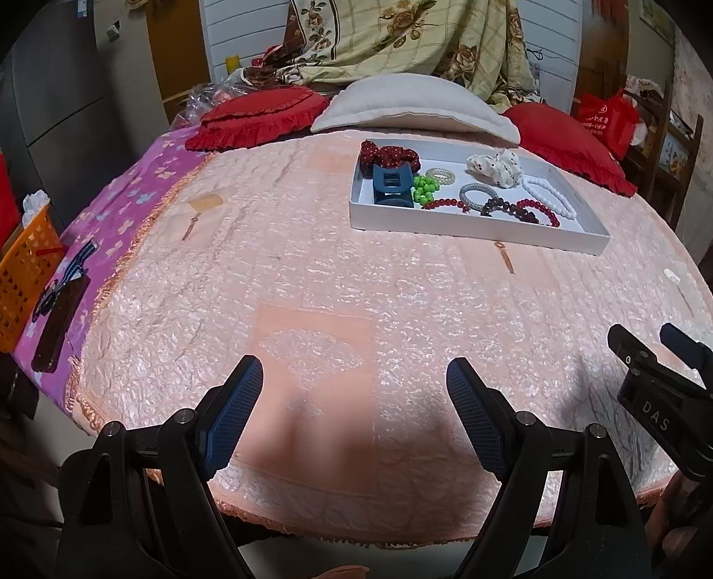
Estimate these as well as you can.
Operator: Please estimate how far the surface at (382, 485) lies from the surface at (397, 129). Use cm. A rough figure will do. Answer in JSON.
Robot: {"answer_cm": 61}
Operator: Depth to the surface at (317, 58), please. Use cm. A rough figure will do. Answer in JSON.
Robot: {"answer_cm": 79}
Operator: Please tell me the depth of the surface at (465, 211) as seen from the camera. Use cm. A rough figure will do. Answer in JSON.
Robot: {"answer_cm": 30}
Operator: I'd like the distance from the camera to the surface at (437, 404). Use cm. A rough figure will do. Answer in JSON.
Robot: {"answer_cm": 17}
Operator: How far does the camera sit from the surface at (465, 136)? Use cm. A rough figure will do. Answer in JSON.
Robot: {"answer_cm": 51}
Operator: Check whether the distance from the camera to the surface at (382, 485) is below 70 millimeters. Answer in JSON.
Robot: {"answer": false}
